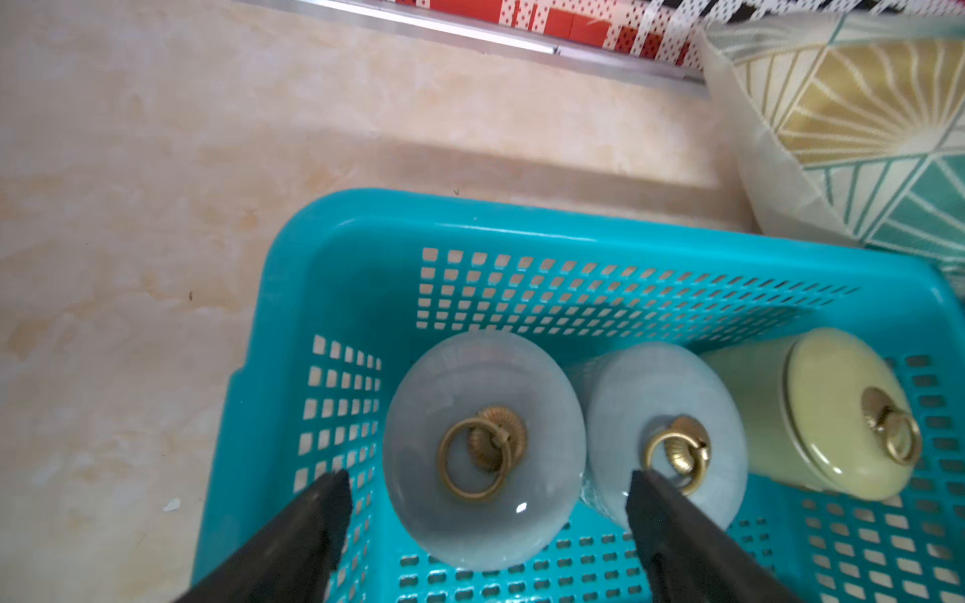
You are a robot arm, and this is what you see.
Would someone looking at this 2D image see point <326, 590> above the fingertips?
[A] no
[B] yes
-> [A] no
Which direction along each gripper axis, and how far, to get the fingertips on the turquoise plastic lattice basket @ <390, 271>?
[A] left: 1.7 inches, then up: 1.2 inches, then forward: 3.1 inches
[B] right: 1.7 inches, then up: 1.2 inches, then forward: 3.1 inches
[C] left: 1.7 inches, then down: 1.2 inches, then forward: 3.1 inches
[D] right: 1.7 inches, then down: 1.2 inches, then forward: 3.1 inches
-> [A] left: 1.7 inches, then up: 1.2 inches, then forward: 3.1 inches
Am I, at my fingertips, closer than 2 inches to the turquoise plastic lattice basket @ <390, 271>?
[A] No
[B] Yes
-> [A] No
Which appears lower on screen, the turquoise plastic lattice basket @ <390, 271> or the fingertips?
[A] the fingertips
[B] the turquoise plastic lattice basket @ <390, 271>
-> [A] the fingertips
